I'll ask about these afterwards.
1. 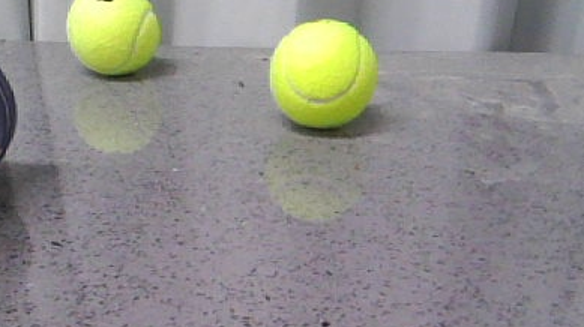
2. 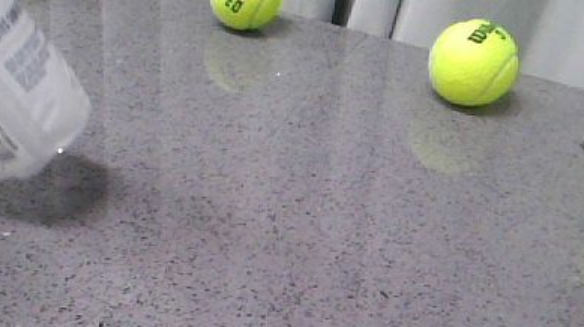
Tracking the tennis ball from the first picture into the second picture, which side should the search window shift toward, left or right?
right

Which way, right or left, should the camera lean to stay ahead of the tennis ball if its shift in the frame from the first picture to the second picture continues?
right

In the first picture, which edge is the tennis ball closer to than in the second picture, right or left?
left

